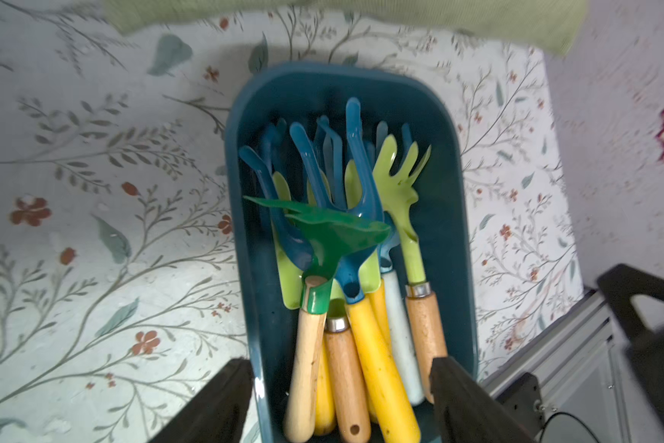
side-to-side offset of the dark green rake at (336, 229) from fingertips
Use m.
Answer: Left by 0.007 metres
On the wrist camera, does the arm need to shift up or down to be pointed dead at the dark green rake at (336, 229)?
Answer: Up
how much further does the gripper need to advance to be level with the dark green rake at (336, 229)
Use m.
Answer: 0.068 metres
